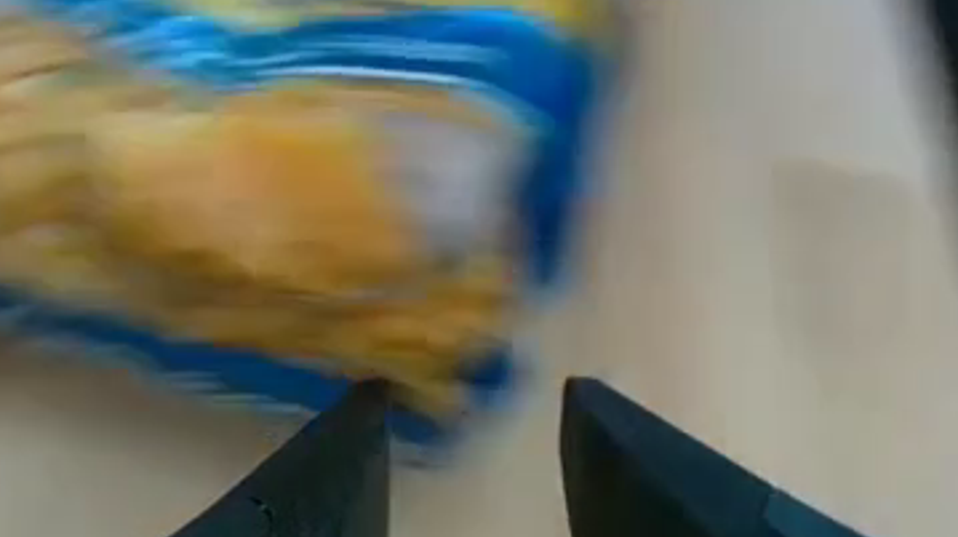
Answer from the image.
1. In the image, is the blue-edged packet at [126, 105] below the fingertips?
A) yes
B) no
B
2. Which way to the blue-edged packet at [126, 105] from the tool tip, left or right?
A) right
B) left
B
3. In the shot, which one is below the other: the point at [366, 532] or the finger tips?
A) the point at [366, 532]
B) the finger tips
A
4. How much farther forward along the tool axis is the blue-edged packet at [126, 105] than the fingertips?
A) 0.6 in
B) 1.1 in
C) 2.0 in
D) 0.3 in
B
